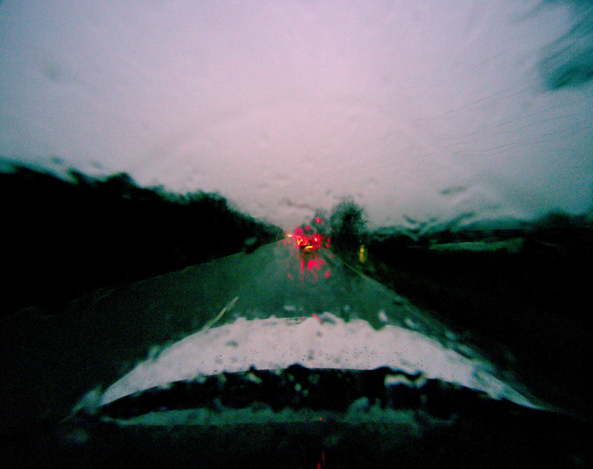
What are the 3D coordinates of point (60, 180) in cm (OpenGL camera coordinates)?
(-1132, 243, -1044)

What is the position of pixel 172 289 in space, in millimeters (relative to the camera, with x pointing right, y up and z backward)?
(-3702, -1601, -6402)

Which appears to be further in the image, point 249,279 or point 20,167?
point 20,167

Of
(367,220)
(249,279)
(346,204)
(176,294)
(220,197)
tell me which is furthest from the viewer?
(346,204)

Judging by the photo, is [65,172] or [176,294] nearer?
[176,294]

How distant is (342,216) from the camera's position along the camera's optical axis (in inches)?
1496

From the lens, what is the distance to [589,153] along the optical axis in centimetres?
1283

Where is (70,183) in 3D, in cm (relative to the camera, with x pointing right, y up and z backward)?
(-1126, 241, -1086)

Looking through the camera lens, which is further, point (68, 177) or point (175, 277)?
point (68, 177)

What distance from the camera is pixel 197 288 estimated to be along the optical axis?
21.5 ft

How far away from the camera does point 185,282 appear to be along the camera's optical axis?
24.2 ft

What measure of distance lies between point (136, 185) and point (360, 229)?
27598mm

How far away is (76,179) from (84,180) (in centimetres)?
90

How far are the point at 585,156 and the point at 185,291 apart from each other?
21.9 metres

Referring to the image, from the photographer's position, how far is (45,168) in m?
9.93

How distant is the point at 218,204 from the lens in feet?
91.4

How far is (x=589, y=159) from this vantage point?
509 inches

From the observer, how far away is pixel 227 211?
31.0 m

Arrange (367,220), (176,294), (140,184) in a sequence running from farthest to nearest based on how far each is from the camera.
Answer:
(367,220) > (140,184) > (176,294)

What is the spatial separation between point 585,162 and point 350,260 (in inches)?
594

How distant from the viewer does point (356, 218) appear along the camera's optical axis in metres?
33.2

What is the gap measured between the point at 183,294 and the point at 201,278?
7.27 feet

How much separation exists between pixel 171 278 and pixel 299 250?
1070 cm
